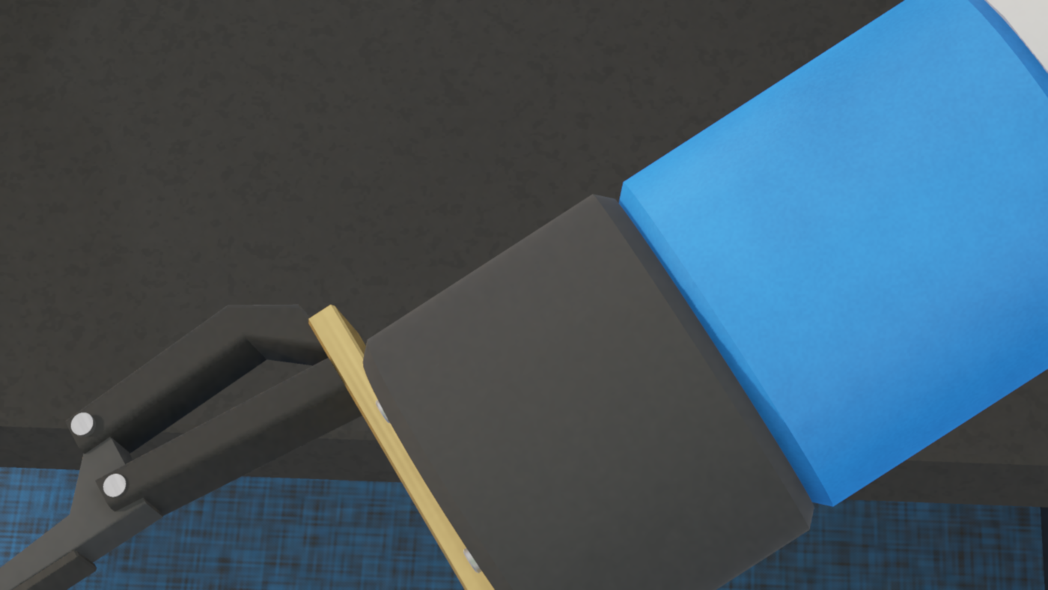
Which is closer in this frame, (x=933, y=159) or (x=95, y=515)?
(x=933, y=159)

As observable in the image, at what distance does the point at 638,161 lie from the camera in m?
0.95

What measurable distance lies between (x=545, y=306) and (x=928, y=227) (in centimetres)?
6.8

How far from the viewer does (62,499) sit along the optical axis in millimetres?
1572

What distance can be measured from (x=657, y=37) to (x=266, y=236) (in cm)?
15.3

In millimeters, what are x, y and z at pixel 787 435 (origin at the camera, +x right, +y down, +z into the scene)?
(46, 25, 502)

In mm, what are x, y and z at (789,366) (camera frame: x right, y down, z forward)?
(46, 12, 497)

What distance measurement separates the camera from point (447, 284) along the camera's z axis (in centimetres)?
92.2

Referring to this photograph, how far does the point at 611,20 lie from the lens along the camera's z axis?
98.1 cm

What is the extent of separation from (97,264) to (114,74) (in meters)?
0.08

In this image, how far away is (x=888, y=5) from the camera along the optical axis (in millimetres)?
983

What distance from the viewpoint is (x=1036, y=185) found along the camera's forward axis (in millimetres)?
496

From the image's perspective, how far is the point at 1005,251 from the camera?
49.8 centimetres

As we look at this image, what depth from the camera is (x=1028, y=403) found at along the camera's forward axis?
896 millimetres

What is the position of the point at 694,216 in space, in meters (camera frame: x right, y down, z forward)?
(0.030, -0.014, 0.505)

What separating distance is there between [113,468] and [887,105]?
0.16 m

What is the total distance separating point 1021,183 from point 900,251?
0.02 meters

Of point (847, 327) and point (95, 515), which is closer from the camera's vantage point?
point (847, 327)

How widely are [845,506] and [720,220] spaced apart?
107.8cm

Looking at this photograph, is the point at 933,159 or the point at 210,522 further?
the point at 210,522

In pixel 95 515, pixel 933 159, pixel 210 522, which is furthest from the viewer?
pixel 210 522

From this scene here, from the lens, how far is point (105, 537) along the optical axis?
0.55m

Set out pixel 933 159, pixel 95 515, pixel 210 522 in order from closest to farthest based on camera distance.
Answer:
pixel 933 159
pixel 95 515
pixel 210 522
